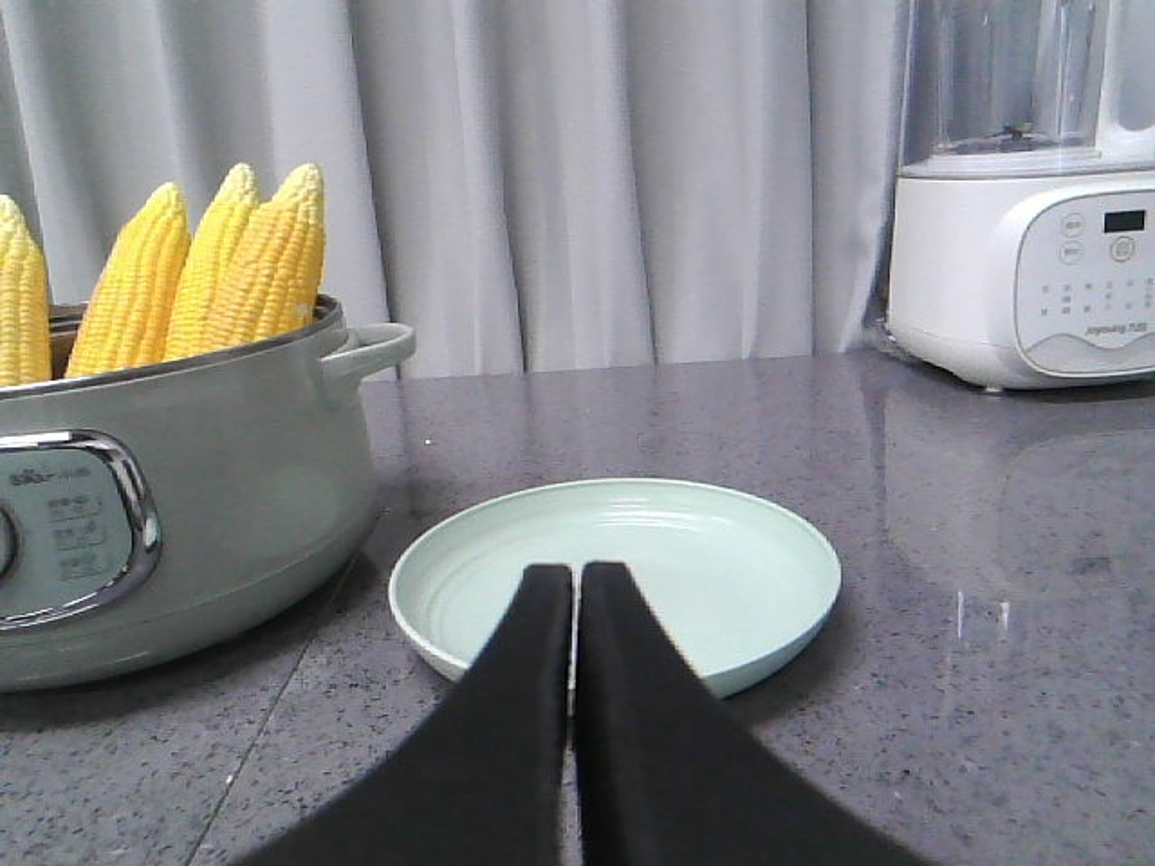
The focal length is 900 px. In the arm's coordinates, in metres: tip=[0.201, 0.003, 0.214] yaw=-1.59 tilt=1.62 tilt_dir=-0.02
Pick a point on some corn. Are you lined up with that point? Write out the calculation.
Corn: pixel (201, 269)
Where the gripper would land, going straight down: below the image
Gap right in the image ≈ -0.197 m
Gap up in the image ≈ 0.382 m
Image right, in the arm's axes = (cos(yaw), sin(yaw)) = (cos(-1.59), sin(-1.59)) = (-0.019, -1.000)
Image up, in the arm's axes = (-sin(yaw), cos(yaw)) = (1.000, -0.019)
Move = gap right × image right + gap up × image up = -0.197 × (-0.019, -1.000) + 0.382 × (1.000, -0.019) = (0.386, 0.190) m
Goal = tip + move = (0.201, 0.003) + (0.386, 0.190) = (0.587, 0.193) m
Distance to move = √(0.386² + 0.190²) = 0.430 m
Lined up (within 0.02 m)? 0.430 ≥ 0.02, so no
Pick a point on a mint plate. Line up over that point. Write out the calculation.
Mint plate: pixel (704, 561)
Where the gripper would land, going straight down: below the image
Gap right in the image ≈ 0.062 m
Gap up in the image ≈ 0.283 m
Image right, in the arm's axes = (cos(yaw), sin(yaw)) = (cos(-1.59), sin(-1.59)) = (-0.019, -1.000)
Image up, in the arm's axes = (-sin(yaw), cos(yaw)) = (1.000, -0.019)
Move = gap right × image right + gap up × image up = 0.062 × (-0.019, -1.000) + 0.283 × (1.000, -0.019) = (0.282, -0.067) m
Goal = tip + move = (0.201, 0.003) + (0.282, -0.067) = (0.483, -0.064) m
Distance to move = √(0.282² + (-0.067)²) = 0.290 m
Lined up already (within 0.02 m)? 0.290 ≥ 0.02, so no
